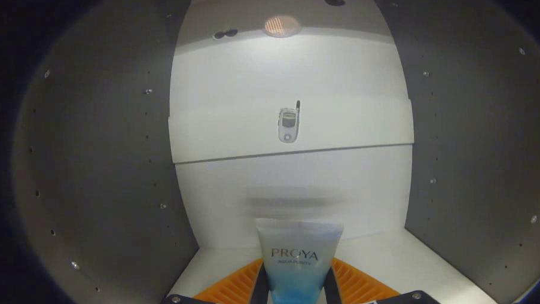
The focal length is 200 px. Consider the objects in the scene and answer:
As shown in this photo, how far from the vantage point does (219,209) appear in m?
0.260

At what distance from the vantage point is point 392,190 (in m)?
0.238

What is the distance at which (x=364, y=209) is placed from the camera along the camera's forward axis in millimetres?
244

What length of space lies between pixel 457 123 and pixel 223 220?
1.094 ft

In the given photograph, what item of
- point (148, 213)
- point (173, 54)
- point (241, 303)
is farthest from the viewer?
point (173, 54)

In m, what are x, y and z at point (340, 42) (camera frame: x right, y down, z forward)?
(0.093, -0.187, 0.231)

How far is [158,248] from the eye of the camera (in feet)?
0.604

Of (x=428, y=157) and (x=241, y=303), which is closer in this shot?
(x=241, y=303)

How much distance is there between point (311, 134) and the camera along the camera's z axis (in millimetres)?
241

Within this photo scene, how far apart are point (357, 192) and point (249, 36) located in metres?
0.302

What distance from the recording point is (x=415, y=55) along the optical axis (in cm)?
18.4

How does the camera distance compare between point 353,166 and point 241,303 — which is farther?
point 353,166

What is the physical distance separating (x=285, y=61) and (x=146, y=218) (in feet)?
0.916

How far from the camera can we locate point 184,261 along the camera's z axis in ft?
0.744

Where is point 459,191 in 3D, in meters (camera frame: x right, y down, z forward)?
(0.204, 0.042, 0.134)

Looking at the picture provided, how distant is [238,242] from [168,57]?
1.129 feet

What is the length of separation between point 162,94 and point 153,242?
0.721ft

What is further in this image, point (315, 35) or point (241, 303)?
point (315, 35)

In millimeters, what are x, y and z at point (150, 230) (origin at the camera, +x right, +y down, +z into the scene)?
(-146, 98, 182)

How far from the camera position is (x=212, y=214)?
0.263 meters

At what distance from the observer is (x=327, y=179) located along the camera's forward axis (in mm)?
243

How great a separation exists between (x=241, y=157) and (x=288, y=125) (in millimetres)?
75

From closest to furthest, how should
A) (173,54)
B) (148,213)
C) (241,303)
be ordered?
(241,303) < (148,213) < (173,54)
